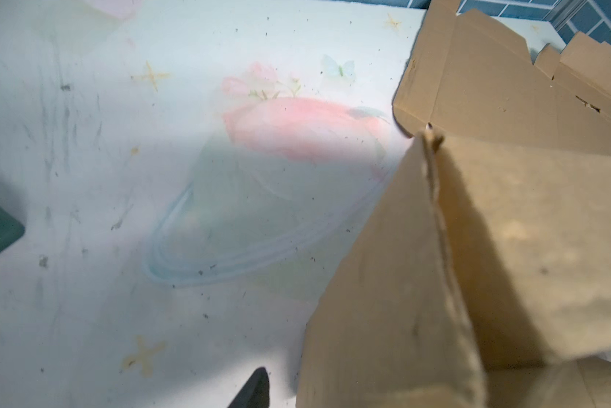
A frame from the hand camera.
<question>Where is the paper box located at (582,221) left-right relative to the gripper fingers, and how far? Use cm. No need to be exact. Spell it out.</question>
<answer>Five centimetres to the right</answer>
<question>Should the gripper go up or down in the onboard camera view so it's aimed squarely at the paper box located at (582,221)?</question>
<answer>Up</answer>
